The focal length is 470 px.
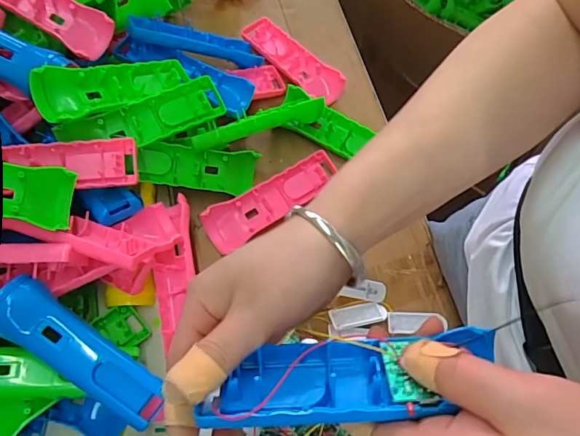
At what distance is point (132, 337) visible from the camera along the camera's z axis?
17.13 inches

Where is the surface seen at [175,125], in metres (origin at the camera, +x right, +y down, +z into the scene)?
(-0.111, -0.089, 0.453)

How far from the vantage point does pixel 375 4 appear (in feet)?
2.099

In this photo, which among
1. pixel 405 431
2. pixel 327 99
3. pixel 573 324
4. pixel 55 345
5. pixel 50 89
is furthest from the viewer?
pixel 327 99

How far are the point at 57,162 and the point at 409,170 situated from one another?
0.304 metres

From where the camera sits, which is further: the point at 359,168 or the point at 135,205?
the point at 135,205

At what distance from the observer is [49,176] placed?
1.219 feet

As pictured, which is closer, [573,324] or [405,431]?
[405,431]

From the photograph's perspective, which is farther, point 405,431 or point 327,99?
point 327,99

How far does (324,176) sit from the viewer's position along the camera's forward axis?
0.515 meters

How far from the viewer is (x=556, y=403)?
0.188 metres

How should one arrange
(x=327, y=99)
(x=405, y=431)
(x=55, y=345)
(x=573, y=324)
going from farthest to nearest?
(x=327, y=99) → (x=55, y=345) → (x=573, y=324) → (x=405, y=431)

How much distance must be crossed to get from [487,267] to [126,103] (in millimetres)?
342

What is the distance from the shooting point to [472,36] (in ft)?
0.974

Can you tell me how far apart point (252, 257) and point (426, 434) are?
0.114m

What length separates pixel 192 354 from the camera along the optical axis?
22.0 centimetres

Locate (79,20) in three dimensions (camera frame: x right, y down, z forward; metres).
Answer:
(-0.208, -0.195, 0.461)

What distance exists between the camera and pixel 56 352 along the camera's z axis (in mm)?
362

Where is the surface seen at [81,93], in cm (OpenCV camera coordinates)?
(-18.8, -11.2, 42.1)

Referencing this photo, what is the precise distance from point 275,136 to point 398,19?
0.833 ft

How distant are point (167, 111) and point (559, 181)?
0.338m

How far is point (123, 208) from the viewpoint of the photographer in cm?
42.2

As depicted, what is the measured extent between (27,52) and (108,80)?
7.0cm
